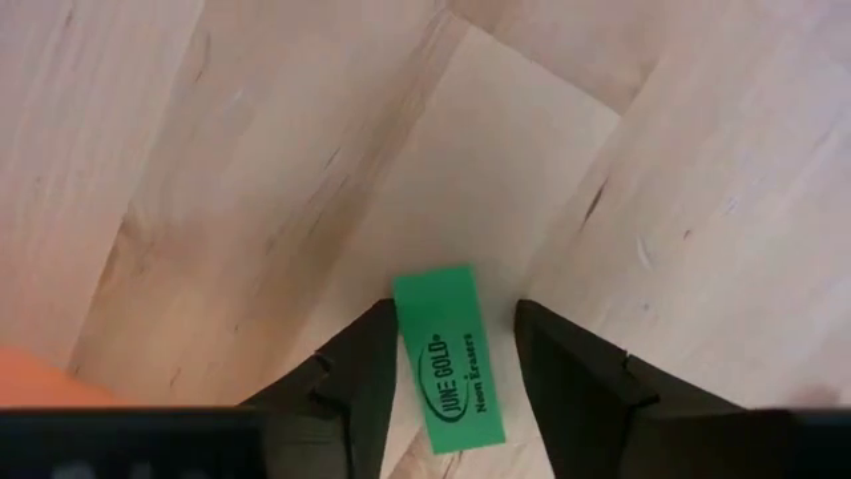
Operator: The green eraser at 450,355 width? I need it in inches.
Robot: 0.7
